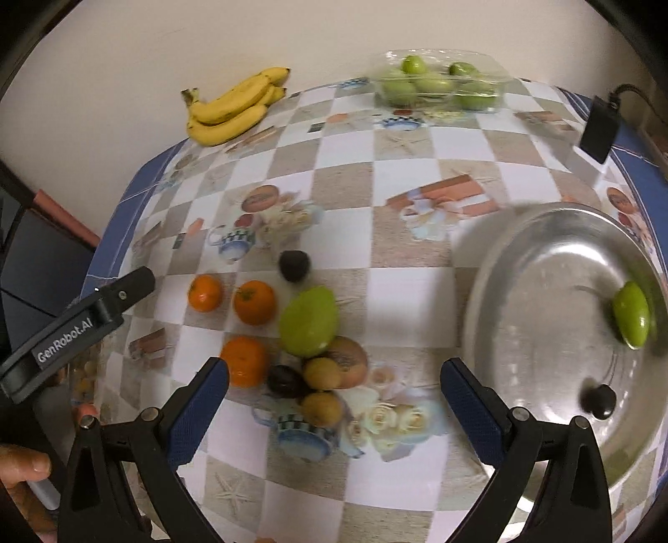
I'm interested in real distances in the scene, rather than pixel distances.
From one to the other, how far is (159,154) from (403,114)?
63.5 centimetres

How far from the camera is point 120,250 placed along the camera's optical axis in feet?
1.236

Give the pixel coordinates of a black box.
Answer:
(599, 128)

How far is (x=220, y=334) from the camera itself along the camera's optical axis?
0.730 ft

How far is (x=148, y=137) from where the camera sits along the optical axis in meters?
0.457

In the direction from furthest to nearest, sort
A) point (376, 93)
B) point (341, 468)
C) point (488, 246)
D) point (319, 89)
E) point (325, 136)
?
point (319, 89), point (376, 93), point (325, 136), point (488, 246), point (341, 468)

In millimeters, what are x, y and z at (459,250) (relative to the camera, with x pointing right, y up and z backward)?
(99, 29, -182)

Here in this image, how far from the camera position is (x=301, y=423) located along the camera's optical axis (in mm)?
169

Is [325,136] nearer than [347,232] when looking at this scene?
No

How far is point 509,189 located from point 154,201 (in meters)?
0.553

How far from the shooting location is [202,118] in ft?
1.113

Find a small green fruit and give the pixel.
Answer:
[631,320]

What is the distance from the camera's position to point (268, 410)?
0.589 feet

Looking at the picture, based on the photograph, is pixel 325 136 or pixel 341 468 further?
pixel 325 136

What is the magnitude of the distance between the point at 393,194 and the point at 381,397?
6.72 inches

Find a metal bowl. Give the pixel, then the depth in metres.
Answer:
[539, 301], 0.146 metres

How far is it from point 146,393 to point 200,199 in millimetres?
270

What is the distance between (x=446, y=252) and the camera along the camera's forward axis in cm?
18.5

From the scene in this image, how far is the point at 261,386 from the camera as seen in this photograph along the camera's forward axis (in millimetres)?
189

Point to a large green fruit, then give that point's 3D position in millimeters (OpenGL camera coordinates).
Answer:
(308, 320), at (-16, -22, -164)

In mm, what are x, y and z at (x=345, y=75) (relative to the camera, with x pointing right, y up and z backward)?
(23, 375, -339)
